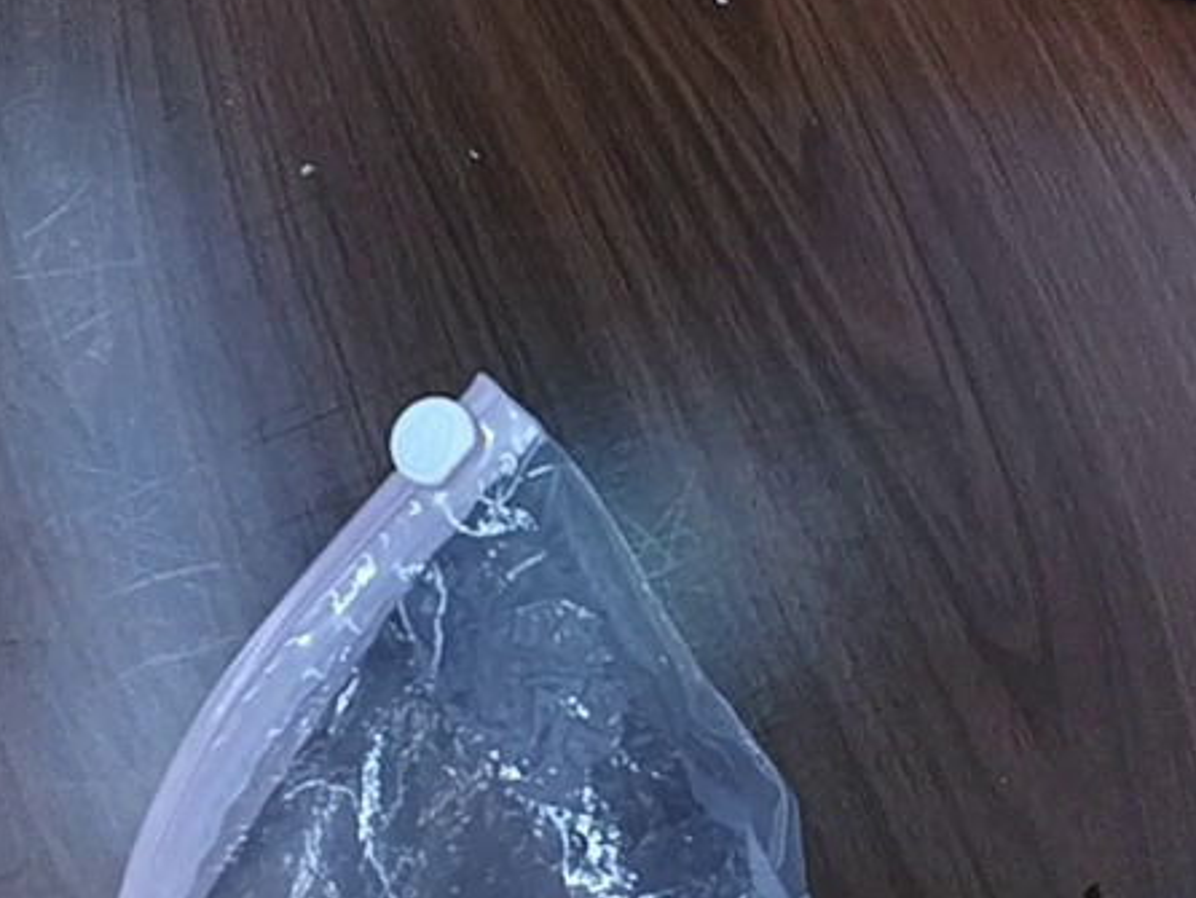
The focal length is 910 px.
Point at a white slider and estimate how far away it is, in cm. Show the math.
Pixel: (433, 435)
Opposite edges: (402, 473), (461, 403)
Apparent size = √((461 − 402)² + (473 − 403)²) = 92 px
Real size ≈ 1.6 cm
Distance from the camera = focal length × real size ÷ apparent size = 910 × 1.6 ÷ 92 = 15.8 cm
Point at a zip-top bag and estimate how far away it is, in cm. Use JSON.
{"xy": [537, 869], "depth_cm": 19.2}
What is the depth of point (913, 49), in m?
0.234
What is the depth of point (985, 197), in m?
0.232
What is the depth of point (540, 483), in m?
0.202
